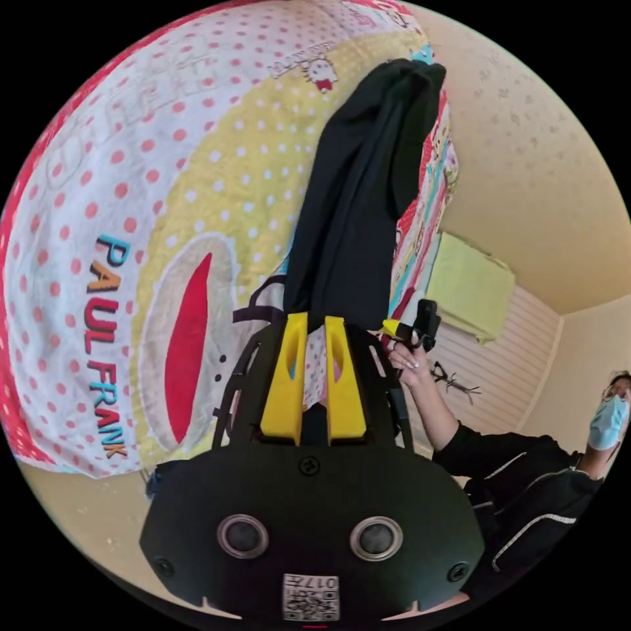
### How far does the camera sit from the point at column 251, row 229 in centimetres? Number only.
13

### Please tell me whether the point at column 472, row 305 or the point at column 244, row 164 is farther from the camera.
point at column 472, row 305

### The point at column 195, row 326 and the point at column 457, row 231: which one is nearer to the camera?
point at column 195, row 326

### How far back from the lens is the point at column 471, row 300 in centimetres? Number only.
163

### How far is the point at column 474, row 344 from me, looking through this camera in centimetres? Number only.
186

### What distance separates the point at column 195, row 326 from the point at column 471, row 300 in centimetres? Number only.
236

